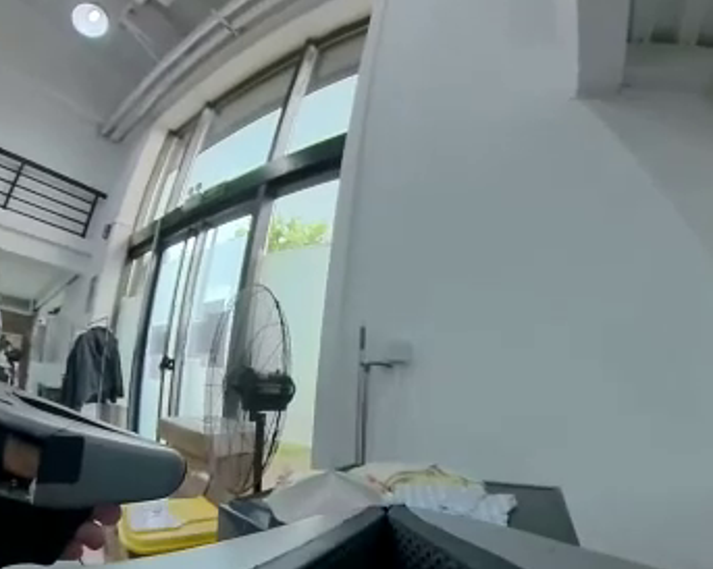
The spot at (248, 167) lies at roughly 2.63 m from the camera.
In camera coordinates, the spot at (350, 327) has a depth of 1.28 m.
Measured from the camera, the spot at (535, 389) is 0.88 m away.
